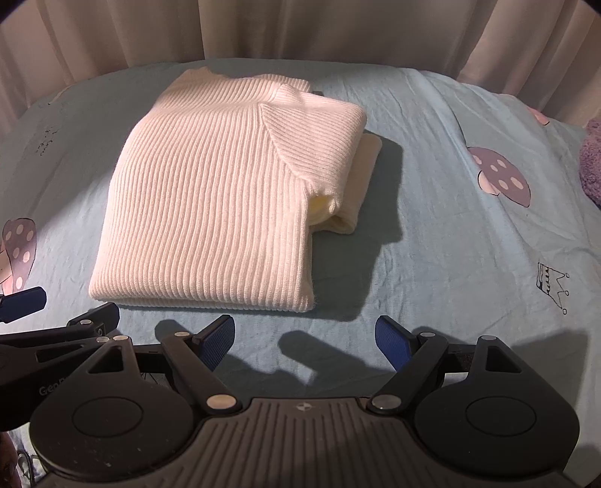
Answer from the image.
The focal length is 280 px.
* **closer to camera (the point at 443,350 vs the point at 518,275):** the point at 443,350
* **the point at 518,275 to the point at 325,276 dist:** 18.2 cm
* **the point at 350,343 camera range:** 18.5 cm
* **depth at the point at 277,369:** 17.7 cm
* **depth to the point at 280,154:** 19.0 cm
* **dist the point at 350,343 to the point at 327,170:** 11.8 cm
